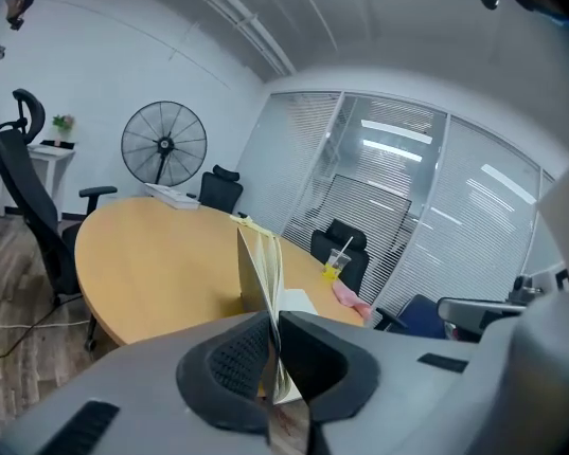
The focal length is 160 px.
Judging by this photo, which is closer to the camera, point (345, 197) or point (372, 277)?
point (372, 277)

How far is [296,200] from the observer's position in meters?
1.604

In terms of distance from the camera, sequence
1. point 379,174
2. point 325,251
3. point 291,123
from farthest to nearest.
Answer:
1. point 291,123
2. point 379,174
3. point 325,251

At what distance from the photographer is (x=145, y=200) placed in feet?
1.756

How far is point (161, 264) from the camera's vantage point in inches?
10.59

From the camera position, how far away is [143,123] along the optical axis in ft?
2.979

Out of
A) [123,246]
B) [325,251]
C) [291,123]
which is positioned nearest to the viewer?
[123,246]

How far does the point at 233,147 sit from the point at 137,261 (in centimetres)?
214.0

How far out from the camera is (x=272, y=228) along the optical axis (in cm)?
169.3

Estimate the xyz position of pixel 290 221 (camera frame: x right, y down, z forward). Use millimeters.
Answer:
(66, -61, 1646)

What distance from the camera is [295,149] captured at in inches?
65.76

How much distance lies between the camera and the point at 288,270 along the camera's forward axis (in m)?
0.570

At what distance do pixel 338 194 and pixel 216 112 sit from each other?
177.3 cm

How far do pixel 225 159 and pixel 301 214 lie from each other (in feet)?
4.232

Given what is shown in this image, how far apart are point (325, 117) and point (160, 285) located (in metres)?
1.952

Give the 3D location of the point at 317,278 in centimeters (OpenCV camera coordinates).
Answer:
(13.2, 20.3, 61.0)

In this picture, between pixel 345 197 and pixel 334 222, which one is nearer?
pixel 334 222

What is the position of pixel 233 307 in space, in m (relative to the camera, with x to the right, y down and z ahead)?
(-0.093, 0.148, 0.266)

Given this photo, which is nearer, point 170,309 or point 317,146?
point 170,309

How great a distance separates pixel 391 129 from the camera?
1.224 meters

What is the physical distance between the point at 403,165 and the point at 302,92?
149.6 centimetres

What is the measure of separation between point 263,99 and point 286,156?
3.797ft

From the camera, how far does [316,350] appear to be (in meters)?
0.068
